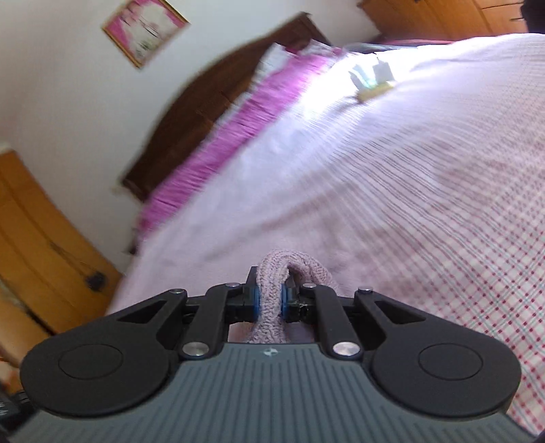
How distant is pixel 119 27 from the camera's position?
1.497 meters

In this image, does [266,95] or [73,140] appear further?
[73,140]

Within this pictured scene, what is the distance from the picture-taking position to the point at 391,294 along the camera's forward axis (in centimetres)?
15.2

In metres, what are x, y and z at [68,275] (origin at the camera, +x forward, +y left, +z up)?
(1.790, 1.955, -0.609)

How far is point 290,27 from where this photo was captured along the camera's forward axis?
1.657 metres

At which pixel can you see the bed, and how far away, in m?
(425, 170), 0.209 m

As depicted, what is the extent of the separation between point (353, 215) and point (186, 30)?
2189 millimetres

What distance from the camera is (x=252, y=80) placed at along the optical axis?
1.805 meters

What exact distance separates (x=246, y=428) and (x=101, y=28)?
2.731m

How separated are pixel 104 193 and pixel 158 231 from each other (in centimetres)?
124.9

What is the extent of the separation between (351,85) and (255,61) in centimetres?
131.8

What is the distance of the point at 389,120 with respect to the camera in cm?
33.7

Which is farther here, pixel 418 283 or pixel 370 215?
pixel 370 215

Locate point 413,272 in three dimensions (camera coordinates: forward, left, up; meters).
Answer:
(0.151, -0.096, -0.042)

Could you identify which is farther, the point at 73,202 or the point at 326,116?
the point at 73,202

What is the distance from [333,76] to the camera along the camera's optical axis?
1.100m

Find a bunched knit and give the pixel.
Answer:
(289, 266)

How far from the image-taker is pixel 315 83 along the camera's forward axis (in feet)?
4.151

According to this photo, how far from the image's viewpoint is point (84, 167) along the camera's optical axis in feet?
6.387
